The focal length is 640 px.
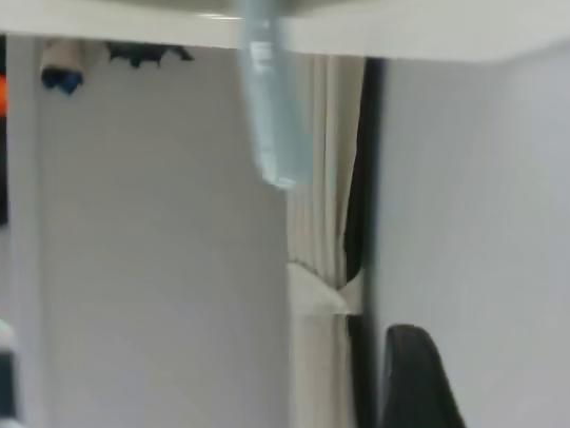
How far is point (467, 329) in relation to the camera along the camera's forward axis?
31.65 inches

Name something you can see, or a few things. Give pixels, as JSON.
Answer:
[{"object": "spoon handle", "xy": [269, 102]}]

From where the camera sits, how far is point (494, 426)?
0.72 meters

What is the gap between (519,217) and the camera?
0.68 m

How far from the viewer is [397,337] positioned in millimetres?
117

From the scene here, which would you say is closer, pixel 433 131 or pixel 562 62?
pixel 562 62

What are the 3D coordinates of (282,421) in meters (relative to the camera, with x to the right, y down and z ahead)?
(-0.005, 0.497, 1.541)

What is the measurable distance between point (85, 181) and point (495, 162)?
1.05 m

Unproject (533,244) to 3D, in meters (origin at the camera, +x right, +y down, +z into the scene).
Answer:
(0.248, 0.030, 0.647)

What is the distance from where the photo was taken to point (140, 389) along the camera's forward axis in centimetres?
153.8

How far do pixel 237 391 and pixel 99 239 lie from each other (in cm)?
48.6

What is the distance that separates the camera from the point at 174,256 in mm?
1522

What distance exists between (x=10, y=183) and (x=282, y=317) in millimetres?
707

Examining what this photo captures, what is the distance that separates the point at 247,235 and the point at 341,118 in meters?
0.43

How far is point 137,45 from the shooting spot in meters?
1.41

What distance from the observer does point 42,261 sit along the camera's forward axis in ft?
4.99

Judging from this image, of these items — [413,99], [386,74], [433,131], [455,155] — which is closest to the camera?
[455,155]

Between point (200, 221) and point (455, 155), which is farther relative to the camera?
point (200, 221)
